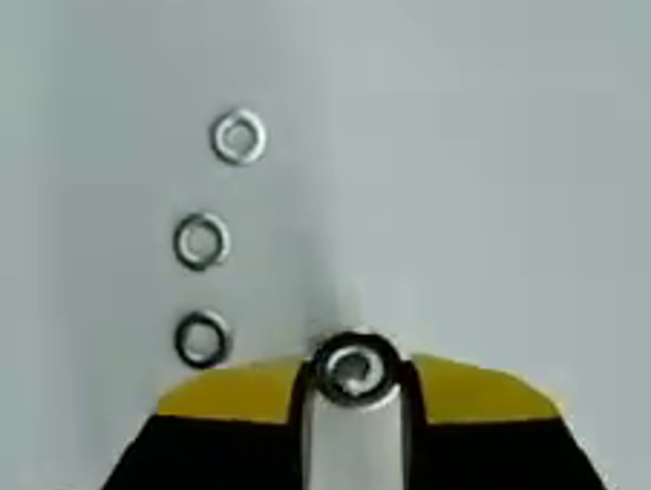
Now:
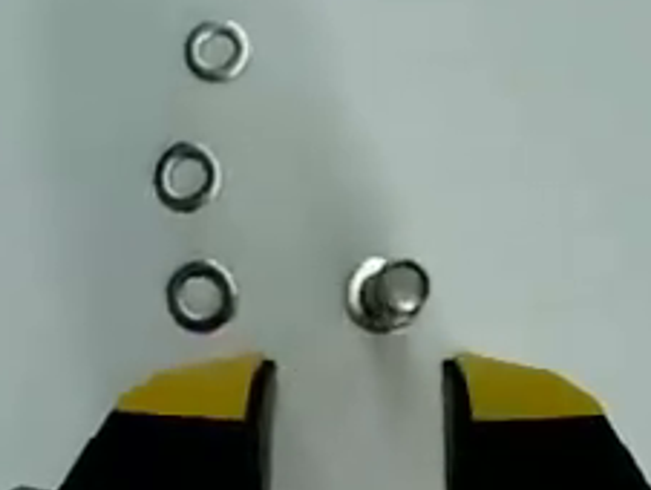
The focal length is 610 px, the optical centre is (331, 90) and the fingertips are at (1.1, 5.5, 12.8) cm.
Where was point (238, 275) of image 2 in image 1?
[234, 328]
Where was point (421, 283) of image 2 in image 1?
[385, 356]
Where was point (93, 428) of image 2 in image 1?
[132, 432]
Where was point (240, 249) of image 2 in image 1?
[239, 307]
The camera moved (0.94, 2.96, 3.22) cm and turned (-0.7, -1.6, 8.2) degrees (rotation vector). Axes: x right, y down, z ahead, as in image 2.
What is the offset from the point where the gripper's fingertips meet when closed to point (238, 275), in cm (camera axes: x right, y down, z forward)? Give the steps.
Same point in image 1: (234, 328)
Lens distortion: too large to triangulate
Depth by eye ~ 15.6 cm
Right of the camera ~ -2.5 cm
Down from the camera ~ 4.9 cm
From the fingertips = (right, down, depth) - fingertips = (-2.5, 4.9, 15.6) - (1.1, 5.5, 12.8) = (-3.6, -0.6, 2.8) cm
Between the fingers? no
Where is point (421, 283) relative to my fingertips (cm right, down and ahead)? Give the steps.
Same point in image 1: (385, 356)
Lens distortion: too large to triangulate
Depth by eye ~ 15.4 cm
Right of the camera ~ 2.4 cm
Down from the camera ~ 5.1 cm
From the fingertips = (right, down, depth) - fingertips = (2.4, 5.1, 15.4) - (1.1, 5.5, 12.8) = (1.3, -0.4, 2.6) cm
Between the fingers? no
